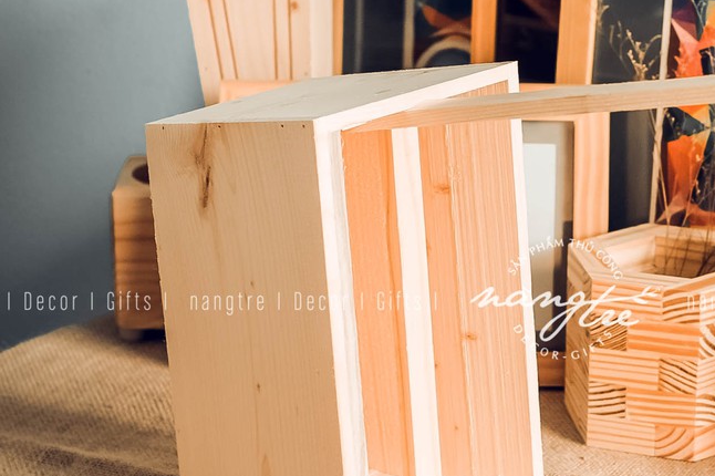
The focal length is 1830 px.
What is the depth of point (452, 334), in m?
0.769
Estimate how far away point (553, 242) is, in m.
0.895
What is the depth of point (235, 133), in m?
0.691
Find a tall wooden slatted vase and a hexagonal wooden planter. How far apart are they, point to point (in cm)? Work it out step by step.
Tall wooden slatted vase: at (261, 10), depth: about 90.6 cm
Hexagonal wooden planter: at (669, 345), depth: about 81.1 cm
Offset in the image plane: about 25.5 cm
Depth offset = 90.6 - 81.1 = 9.5 cm
Total distance = sqrt(offset in the image plane^2 + depth offset^2) = sqrt(25.5^2 + 9.5^2) = 27.2 cm
